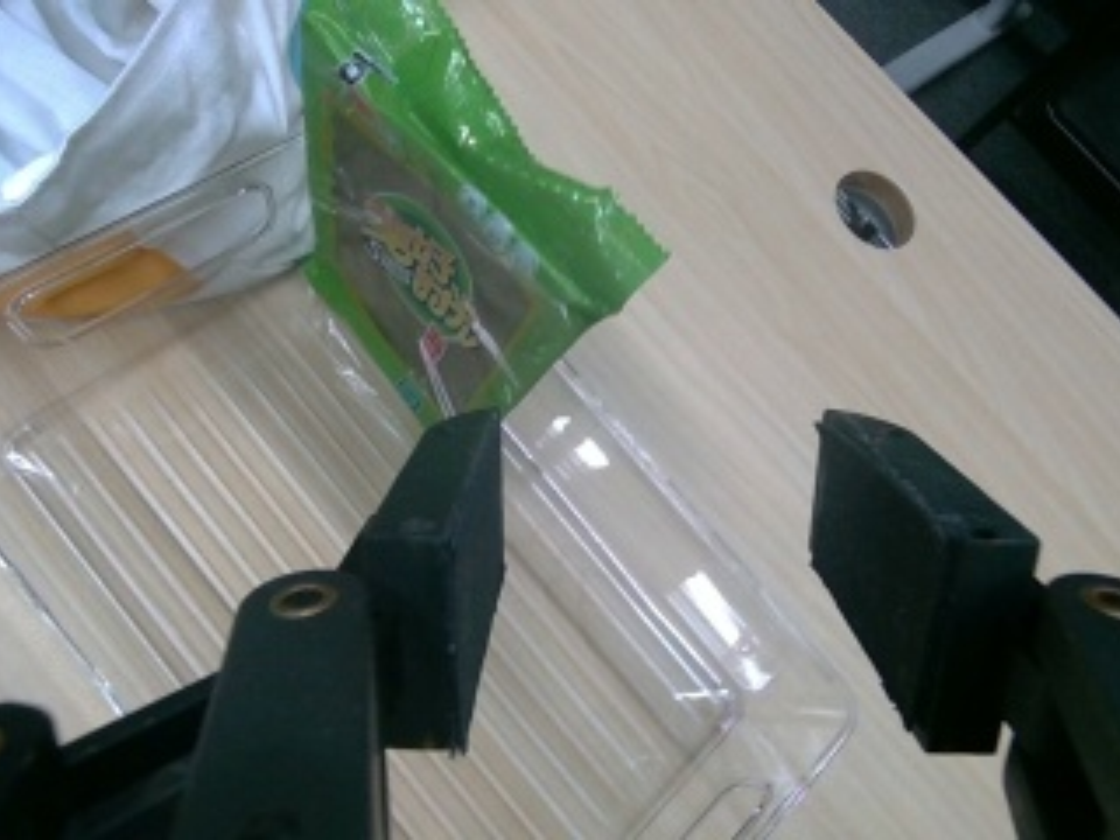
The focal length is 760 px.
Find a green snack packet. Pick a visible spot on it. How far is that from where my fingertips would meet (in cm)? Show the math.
Where the fingertips would meet: at (653, 478), depth ≈ 11.2 cm
Green snack packet: at (477, 257), depth ≈ 19.9 cm
Forward = object depth - fingertip depth = 19.9 - 11.2 = 8.7 cm
Right of the fingertips ≈ -3.9 cm
Down from the fingertips ≈ -5.1 cm
Straight-line distance = sqrt(forward^2 + right^2 + down^2) = sqrt(8.7^2 + (-3.9)^2 + (-5.1)^2) = 10.8 cm
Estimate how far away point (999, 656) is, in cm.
7.5
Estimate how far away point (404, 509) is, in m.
0.079
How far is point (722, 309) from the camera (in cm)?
36.0
